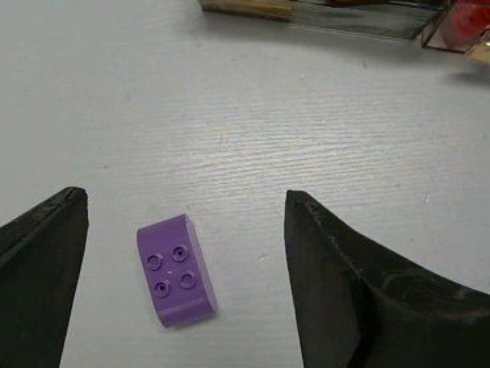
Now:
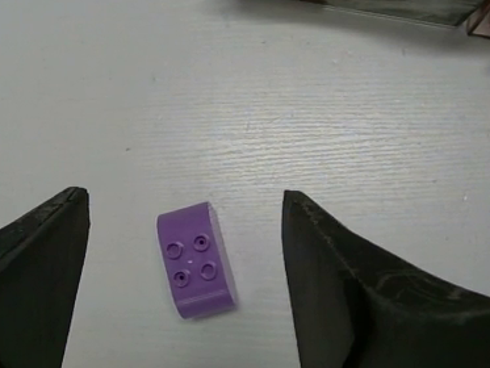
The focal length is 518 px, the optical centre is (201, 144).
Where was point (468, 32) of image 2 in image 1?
[422, 45]
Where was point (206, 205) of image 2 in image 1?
[184, 218]
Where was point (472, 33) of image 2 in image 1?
[426, 46]
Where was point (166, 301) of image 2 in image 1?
[147, 311]
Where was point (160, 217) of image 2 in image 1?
[140, 231]
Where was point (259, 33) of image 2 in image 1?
[228, 51]
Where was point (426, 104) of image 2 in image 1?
[387, 113]
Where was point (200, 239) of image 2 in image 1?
[178, 250]
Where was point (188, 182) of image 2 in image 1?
[165, 196]
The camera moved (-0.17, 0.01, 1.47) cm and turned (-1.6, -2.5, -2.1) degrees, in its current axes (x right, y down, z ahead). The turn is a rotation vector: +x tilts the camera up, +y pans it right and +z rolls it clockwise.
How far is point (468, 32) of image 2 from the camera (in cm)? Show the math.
Match in image 1: (422, 45)
Lens distortion: small
With the camera's turn undone = (422, 45) rotated by (1.6, 2.5, 2.1) degrees = (454, 37)
Parallax in x = 454 − 468 = -14 px
Pixels from centre = 454 − 201 = 253 px
Depth = (focal length × move right − pixels from centre × move ahead) ÷ parallax = (518 × (-0.17) − 253 × 1.47) ÷ (-14) = (-88.06 − 371.91) ÷ (-14) = -459.97 ÷ (-14) = 32.9 cm
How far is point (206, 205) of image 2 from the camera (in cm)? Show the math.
Match in image 1: (184, 218)
Lens distortion: small
With the camera's turn undone = (184, 218) rotated by (1.6, 2.5, 2.1) degrees = (204, 203)
Parallax in x = 204 − 206 = -2 px, too small to triangulate
Estimated depth ≈ 30.3 cm
